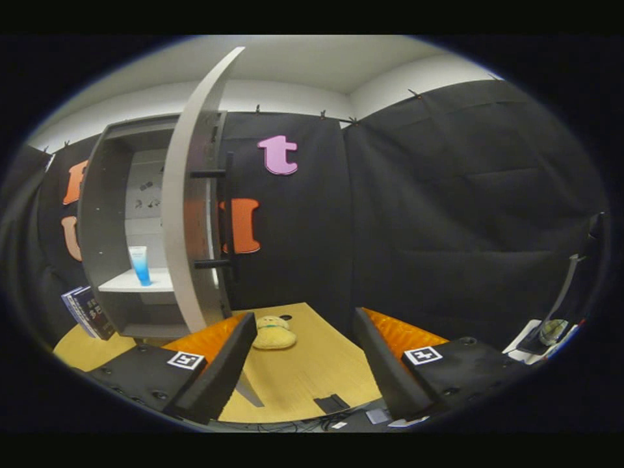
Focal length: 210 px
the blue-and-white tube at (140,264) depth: 0.413 m.
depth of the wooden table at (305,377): 0.423 m.
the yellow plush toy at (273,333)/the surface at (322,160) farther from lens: The surface at (322,160).
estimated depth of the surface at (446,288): 0.773 m.
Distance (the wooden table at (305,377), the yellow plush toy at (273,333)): 0.195 m.
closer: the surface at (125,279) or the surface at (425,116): The surface at (125,279).
